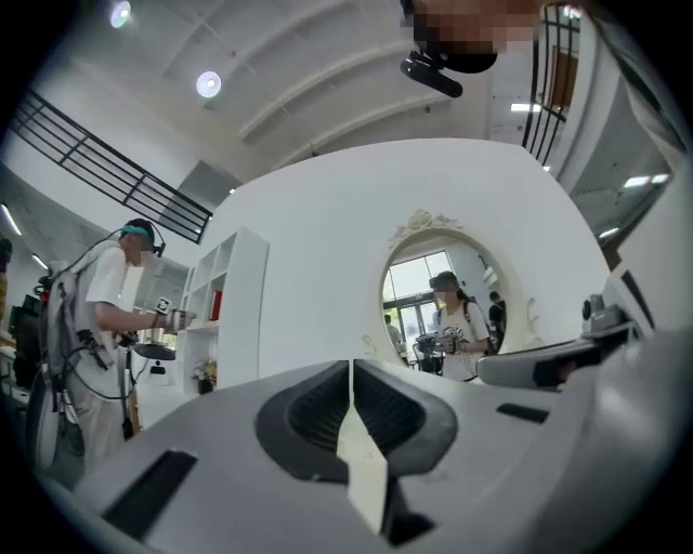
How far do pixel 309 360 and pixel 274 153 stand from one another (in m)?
5.410

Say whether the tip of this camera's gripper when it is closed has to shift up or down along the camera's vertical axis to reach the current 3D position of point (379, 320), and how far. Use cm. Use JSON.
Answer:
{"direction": "down", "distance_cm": 10.2}

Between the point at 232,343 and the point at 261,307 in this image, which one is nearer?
the point at 232,343

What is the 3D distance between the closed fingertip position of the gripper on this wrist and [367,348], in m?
0.500

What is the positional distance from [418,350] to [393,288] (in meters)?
0.252

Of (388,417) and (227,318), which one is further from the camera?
(227,318)

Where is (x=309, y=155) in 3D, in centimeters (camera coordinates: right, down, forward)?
(-110.6, -345.0, 386.9)

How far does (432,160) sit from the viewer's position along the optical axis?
75.9 cm

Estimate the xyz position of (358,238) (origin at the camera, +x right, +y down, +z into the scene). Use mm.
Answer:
(50, -191, 776)

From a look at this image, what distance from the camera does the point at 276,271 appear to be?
98.4 cm

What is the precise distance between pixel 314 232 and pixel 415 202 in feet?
1.899

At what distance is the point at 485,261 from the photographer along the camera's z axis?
1.667 ft

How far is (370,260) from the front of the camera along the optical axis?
27.75 inches

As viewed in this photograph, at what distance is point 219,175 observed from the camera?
3068 millimetres

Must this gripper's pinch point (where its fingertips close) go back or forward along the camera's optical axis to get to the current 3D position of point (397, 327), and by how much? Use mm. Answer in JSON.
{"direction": "forward", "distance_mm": 467}

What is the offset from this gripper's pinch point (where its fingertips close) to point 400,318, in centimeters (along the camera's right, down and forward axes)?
(18.6, 10.0, 47.7)

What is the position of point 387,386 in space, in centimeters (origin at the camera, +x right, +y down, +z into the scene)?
(2.0, 5.7, 7.4)

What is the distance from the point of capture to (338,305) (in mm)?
701

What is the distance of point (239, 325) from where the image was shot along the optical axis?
0.789m

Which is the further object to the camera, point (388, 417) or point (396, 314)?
point (396, 314)

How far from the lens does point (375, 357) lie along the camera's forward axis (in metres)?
0.536

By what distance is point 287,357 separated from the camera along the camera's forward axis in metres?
0.732

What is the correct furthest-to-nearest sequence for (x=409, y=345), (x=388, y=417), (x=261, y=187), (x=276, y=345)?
(x=261, y=187), (x=276, y=345), (x=409, y=345), (x=388, y=417)

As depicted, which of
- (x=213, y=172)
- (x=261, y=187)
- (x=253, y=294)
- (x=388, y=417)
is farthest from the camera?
(x=213, y=172)

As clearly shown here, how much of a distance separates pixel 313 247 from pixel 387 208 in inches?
17.67

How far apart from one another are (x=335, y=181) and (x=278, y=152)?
4415mm

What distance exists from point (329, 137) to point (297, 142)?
0.911 metres
